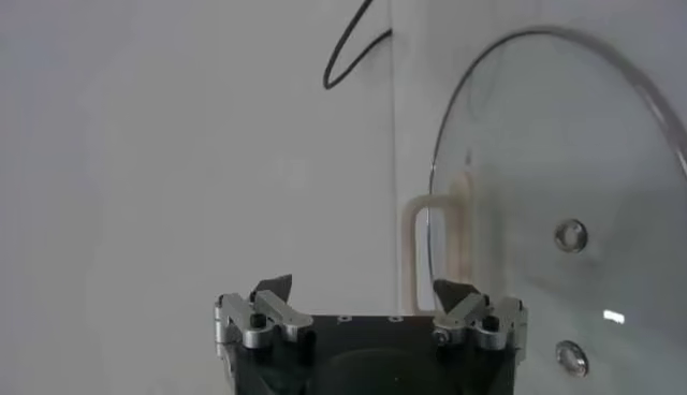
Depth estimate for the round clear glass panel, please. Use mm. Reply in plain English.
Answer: 158mm from the camera.
